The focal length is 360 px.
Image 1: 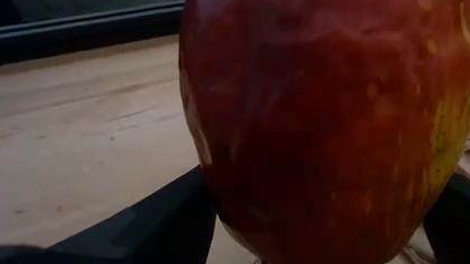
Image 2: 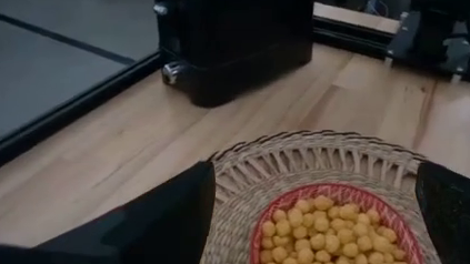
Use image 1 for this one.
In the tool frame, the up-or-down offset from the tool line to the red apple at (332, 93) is 1.5 inches up.
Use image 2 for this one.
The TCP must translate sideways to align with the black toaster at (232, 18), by 3.2 inches to the left.
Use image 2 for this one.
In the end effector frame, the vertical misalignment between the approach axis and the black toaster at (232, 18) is 0.9 inches up.
